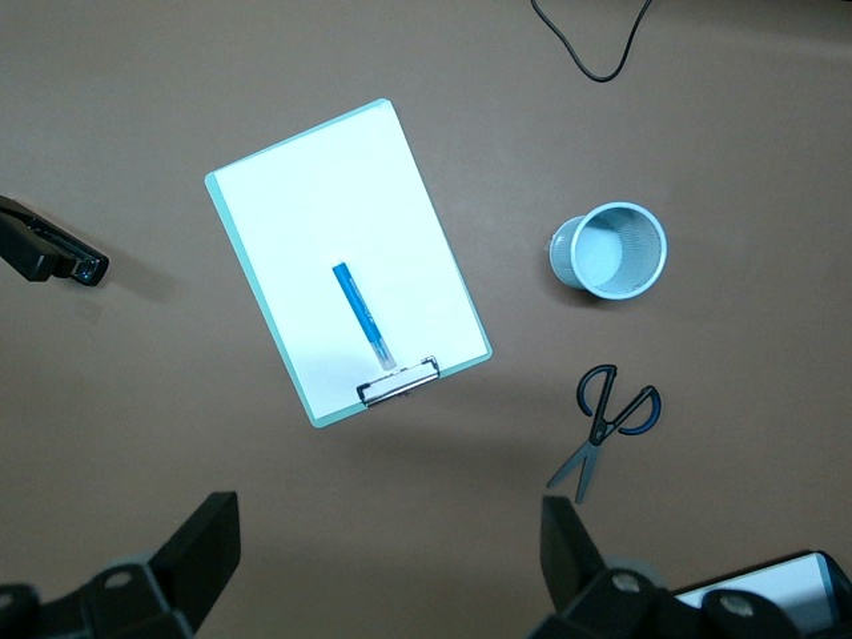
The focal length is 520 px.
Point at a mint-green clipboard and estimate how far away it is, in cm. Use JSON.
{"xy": [333, 196], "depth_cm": 56.5}
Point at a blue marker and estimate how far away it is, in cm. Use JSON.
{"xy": [341, 272], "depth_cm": 56.3}
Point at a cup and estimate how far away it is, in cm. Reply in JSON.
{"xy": [607, 252], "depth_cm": 55.3}
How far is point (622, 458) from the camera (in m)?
0.58
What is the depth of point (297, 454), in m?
0.59
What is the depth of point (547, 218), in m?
0.57
